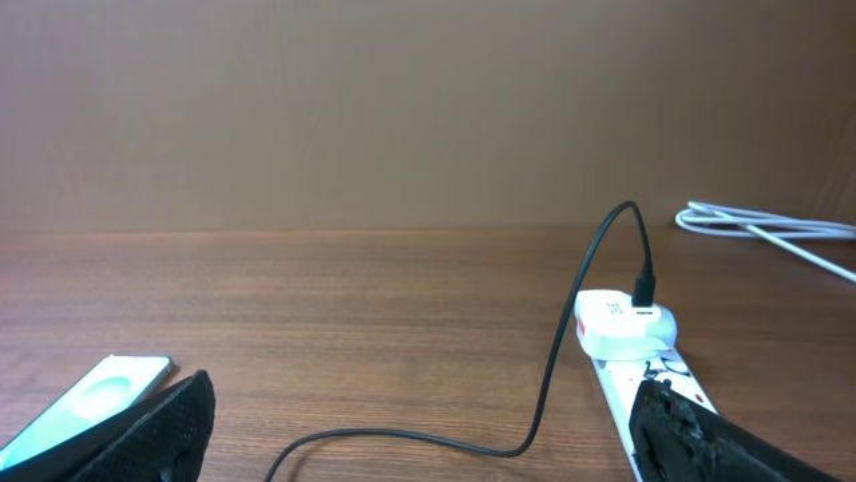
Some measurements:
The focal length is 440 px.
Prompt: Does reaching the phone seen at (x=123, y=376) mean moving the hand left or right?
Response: left

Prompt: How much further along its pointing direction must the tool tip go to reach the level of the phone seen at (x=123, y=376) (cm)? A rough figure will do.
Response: 21

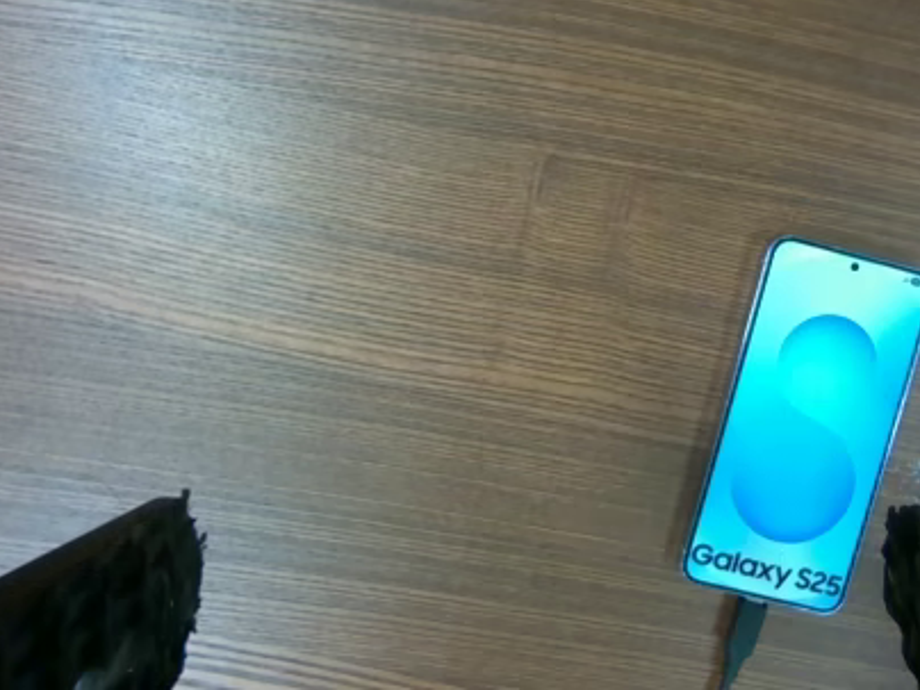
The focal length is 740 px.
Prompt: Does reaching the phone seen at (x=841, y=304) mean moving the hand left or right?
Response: right

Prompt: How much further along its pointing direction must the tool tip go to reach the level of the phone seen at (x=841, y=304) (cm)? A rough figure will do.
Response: 19

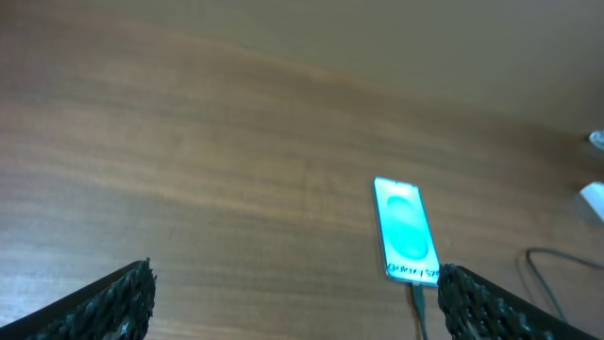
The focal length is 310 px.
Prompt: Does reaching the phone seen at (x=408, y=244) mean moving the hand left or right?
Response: right

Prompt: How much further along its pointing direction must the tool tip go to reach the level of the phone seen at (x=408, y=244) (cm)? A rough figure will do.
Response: 22

